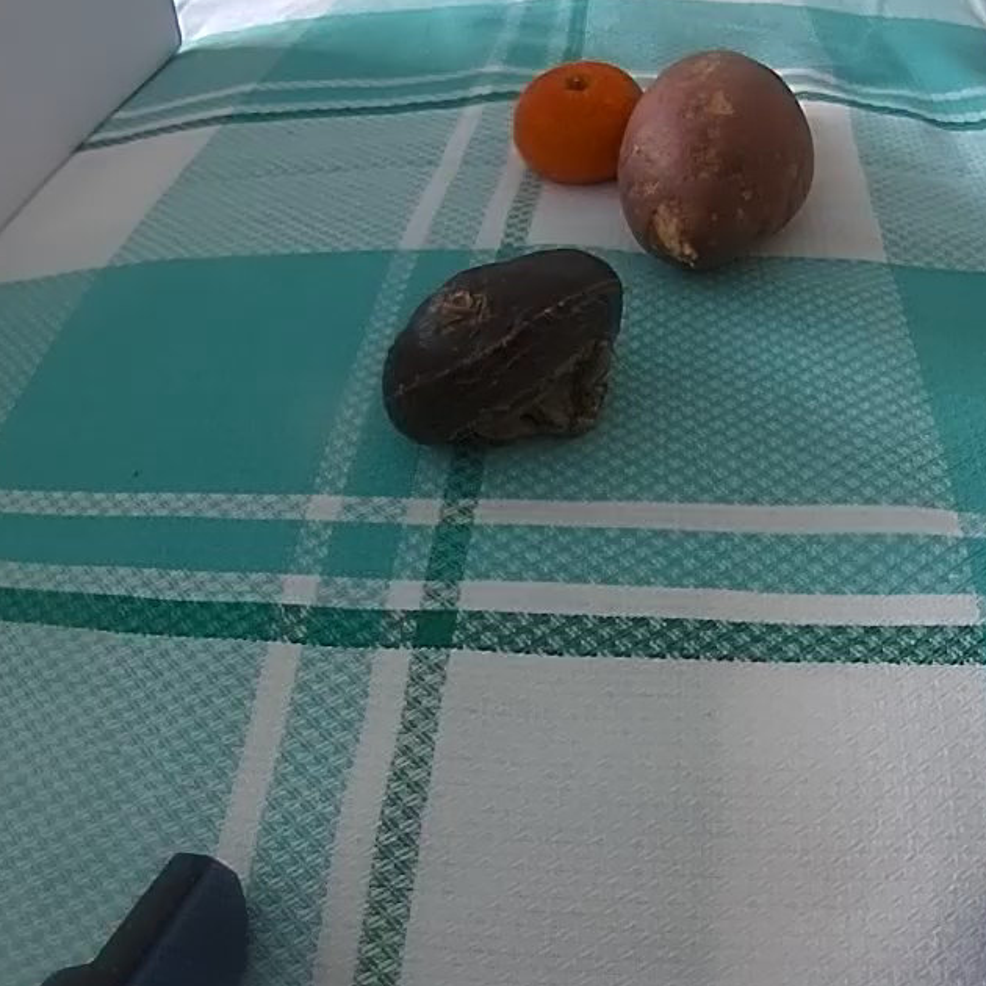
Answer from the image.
Set the gripper width for the dark wrinkled fruit at pixel x=506, y=348: how wide is it? Tell me briefly.
Roughly 3.5 cm.
What is the true 3D distance from the dark wrinkled fruit at pixel x=506, y=348 to the small orange at pixel x=567, y=122? Tell me briefly.
Looks like 9.2 cm.
